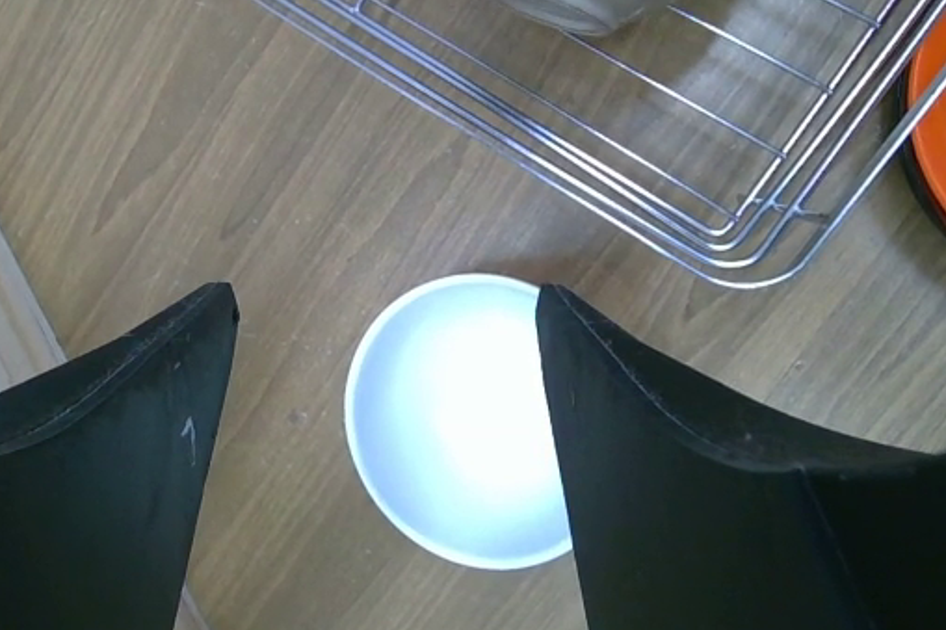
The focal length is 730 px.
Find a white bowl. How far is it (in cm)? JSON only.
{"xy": [445, 400], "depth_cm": 33.8}
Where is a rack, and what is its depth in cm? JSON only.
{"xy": [718, 127], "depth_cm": 31.6}
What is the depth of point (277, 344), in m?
0.39
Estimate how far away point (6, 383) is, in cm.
38.6
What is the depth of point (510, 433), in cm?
33.3
